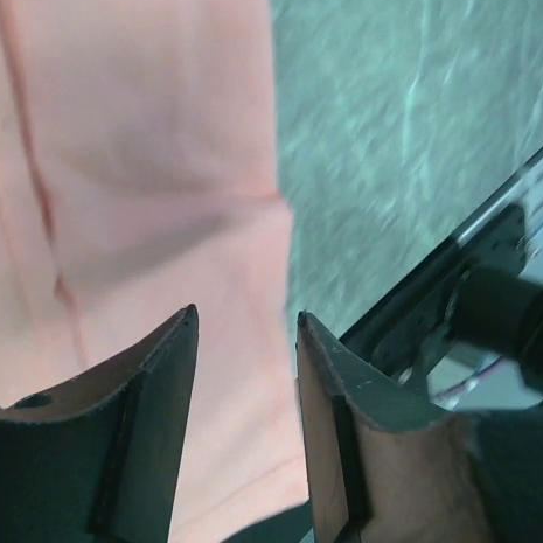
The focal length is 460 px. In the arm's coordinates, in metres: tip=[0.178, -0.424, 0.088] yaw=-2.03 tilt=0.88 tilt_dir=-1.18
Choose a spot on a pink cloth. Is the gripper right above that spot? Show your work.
Pink cloth: at (85, 175)
Going straight down, the gripper lands at: (151, 270)
Offset right in the image ≈ -0.026 m
Offset up in the image ≈ 0.043 m
Image right, in the arm's axes = (cos(yaw), sin(yaw)) = (cos(-2.03), sin(-2.03)) = (-0.443, -0.896)
Image up, in the arm's axes = (-sin(yaw), cos(yaw)) = (0.896, -0.443)
Move = offset right × image right + offset up × image up = -0.026 × (-0.443, -0.896) + 0.043 × (0.896, -0.443) = (0.050, 0.004) m
Target = tip + move = (0.178, -0.424) + (0.050, 0.004) = (0.228, -0.420) m
Distance to move = √(0.050² + 0.004²) = 0.050 m
Lined up (within 0.02 m)? 0.050 ≥ 0.02, so no
